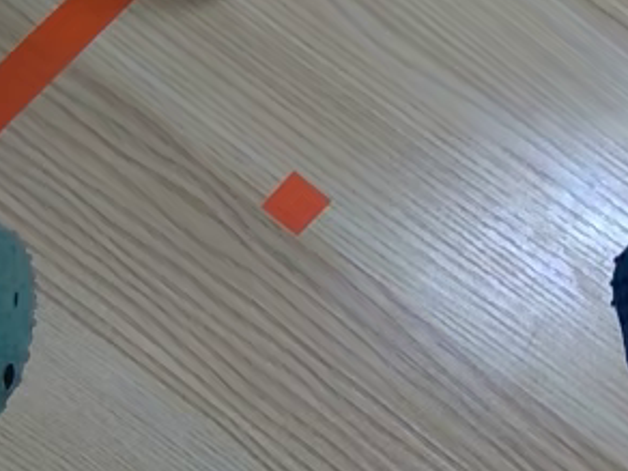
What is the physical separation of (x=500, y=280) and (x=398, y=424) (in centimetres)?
7.1

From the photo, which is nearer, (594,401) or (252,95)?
(594,401)

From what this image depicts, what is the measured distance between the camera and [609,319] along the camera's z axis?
1.100 feet

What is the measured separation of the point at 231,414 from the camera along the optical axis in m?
0.32

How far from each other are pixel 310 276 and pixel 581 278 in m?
0.11

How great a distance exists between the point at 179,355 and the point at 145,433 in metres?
0.03

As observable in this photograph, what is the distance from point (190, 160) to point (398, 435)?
0.14 meters

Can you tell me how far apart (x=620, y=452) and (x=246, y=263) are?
16.5 cm

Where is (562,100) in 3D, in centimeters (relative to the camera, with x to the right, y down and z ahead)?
(10.9, -6.0, 36.1)

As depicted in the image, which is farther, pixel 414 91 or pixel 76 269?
pixel 414 91

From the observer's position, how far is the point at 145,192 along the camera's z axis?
0.34m

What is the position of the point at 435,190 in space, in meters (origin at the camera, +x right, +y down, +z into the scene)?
(0.051, -0.019, 0.346)

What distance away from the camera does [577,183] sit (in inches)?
13.80

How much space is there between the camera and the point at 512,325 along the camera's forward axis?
0.33 m

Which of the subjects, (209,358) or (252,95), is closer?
(209,358)

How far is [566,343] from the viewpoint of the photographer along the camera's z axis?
33.2 centimetres

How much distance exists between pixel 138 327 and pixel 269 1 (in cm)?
14.9

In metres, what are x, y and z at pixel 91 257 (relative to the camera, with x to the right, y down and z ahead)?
(-0.084, 0.008, 0.331)

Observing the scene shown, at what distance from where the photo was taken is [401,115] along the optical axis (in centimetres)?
35.4

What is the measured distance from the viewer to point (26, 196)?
0.34m

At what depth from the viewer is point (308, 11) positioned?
36.5 cm
